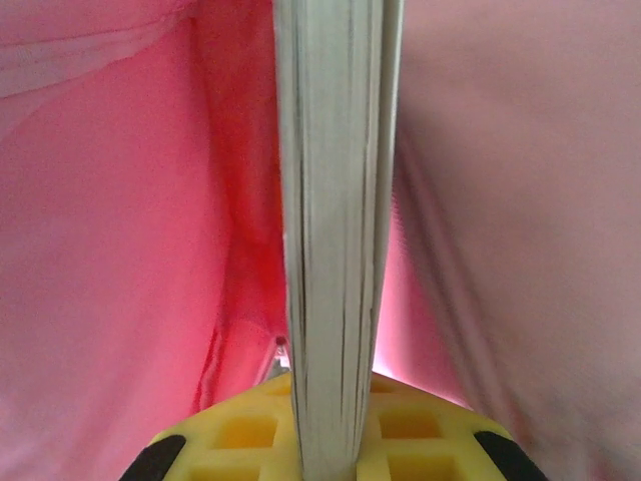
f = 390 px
- How far apart, point to point, are the surface at (212, 457) and the surface at (458, 417)?
- Around 4.2 cm
- Is the surface at (440, 398) less than 10 cm away from where the picture was taken? Reply YES or NO.
- YES
- Find out if the surface at (282, 440) is farther than 4 cm from the camera
Reply YES or NO.
- YES
- Estimate the real-world distance between the surface at (323, 428) and the surface at (282, 440).
- Around 1.1 cm
- In this picture, how far from the camera is the surface at (378, 427)?
- Around 6.6 cm
